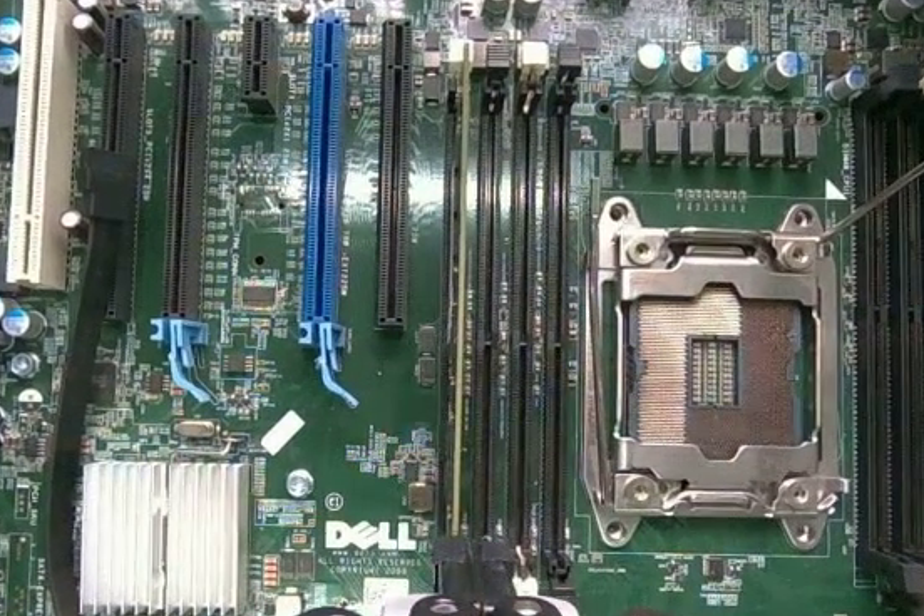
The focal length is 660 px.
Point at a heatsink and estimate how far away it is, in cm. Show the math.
Position in the image: (166, 524)
Edge pixels: (81, 539), (248, 539)
Size in pixels = 248 - 81 = 167 px
Physical size ≈ 4.6 cm
Distance from the camera = focal length · physical size / size in pixels = 660 · 4.6 / 167 = 18.2 cm
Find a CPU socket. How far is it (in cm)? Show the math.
Position in the image: (713, 320)
Edge pixels: (713, 516), (718, 230)
Size in pixels = √((718 - 713)² + (516 - 230)²) = 286 px
Physical size ≈ 8.3 cm
Distance from the camera = focal length · physical size / size in pixels = 660 · 8.3 / 286 = 19.2 cm
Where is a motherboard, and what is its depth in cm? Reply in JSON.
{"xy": [379, 253], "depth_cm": 19.4}
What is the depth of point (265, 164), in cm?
19.8
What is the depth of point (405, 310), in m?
0.193
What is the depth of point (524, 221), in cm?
19.6
